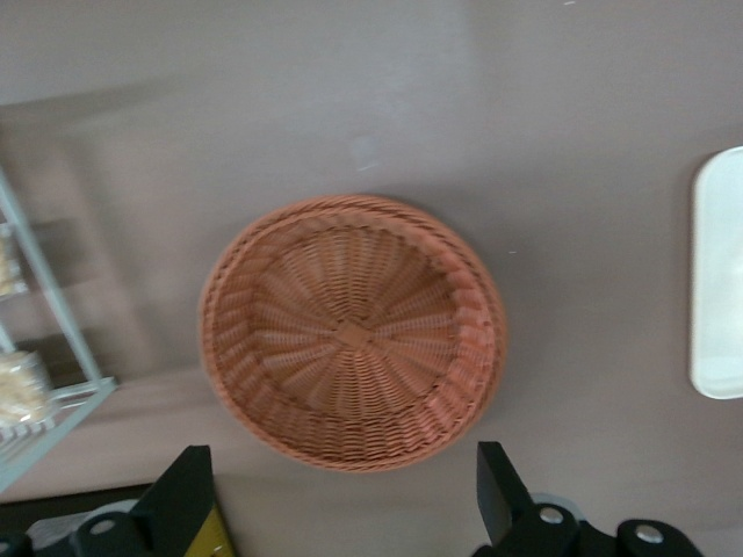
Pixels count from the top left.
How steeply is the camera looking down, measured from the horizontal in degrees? about 72 deg
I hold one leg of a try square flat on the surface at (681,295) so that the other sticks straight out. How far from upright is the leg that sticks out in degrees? about 0 deg
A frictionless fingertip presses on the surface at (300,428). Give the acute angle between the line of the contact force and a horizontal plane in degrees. about 31 deg
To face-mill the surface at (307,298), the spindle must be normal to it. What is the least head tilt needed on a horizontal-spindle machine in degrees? about 88 deg
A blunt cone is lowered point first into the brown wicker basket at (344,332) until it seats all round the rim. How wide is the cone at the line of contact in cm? about 27 cm
